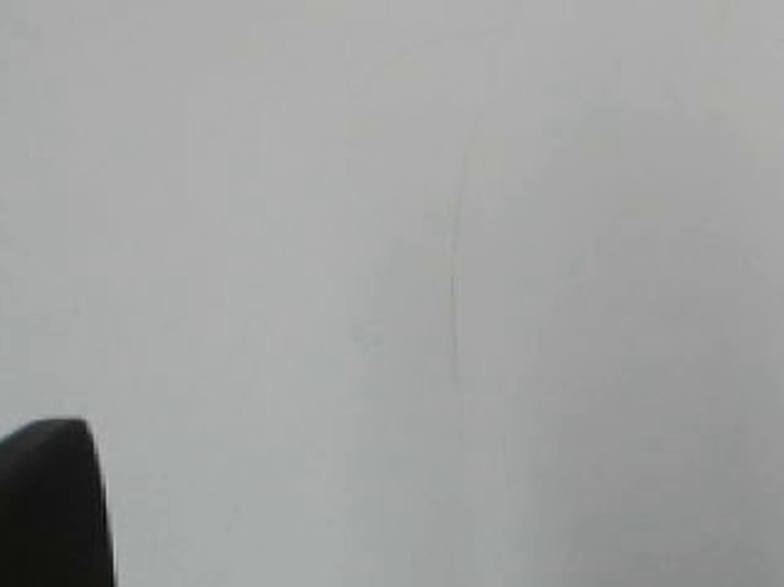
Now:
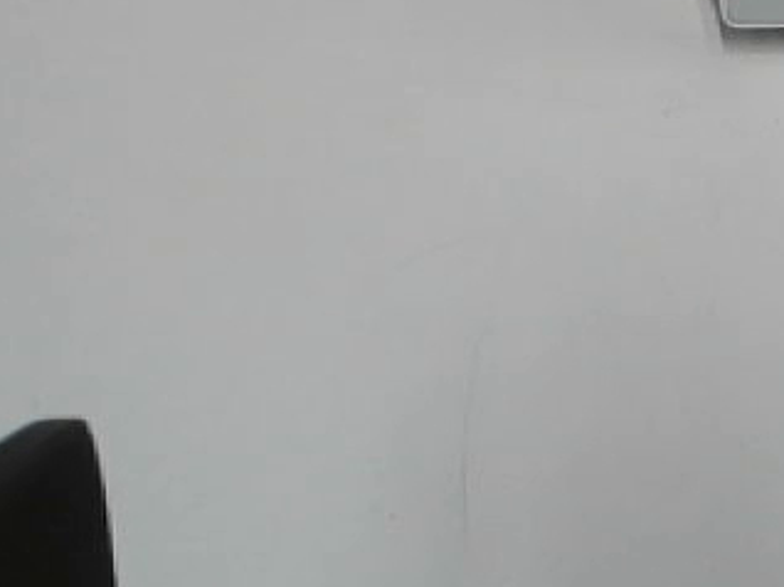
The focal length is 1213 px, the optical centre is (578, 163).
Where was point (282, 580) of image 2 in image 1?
[264, 407]
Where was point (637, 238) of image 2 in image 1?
[640, 37]
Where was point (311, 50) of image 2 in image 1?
out of view
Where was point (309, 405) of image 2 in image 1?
[286, 220]
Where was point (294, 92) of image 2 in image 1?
out of view
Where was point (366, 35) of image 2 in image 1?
out of view
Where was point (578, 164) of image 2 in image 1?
out of view
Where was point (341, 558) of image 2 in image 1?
[325, 384]
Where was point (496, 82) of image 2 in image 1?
out of view
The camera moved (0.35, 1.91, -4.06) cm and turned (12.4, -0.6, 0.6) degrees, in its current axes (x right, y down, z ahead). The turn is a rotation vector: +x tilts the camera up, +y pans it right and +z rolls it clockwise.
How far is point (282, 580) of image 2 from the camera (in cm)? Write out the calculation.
Same point in image 1: (264, 407)
Lens distortion: small
With the camera's turn undone = (264, 407) rotated by (-12.4, 0.6, -0.6) degrees = (260, 700)
Parallax in y = 700 - 580 = 120 px
Pixels from centre = 700 - 163 = 537 px
Depth = (focal length * move down - pixels from centre * move ahead) / parallax = (1213 * 1.91 - 537 * (-4.06)) / 120 = (2316.83 - (-2180.22)) / 120 = 4497.05 / 120 = 37.5 cm
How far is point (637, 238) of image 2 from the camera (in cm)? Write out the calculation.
Same point in image 1: (640, 37)
Lens distortion: small
With the camera's turn undone = (640, 37) rotated by (-12.4, 0.6, -0.6) degrees = (653, 300)
Parallax in y = 300 - 238 = 62 px
Pixels from centre = 300 - 163 = 137 px
Depth = (focal length * move down - pixels from centre * move ahead) / parallax = (1213 * 1.91 - 137 * (-4.06)) / 62 = (2316.83 - (-556.22)) / 62 = 2873.05 / 62 = 46.3 cm
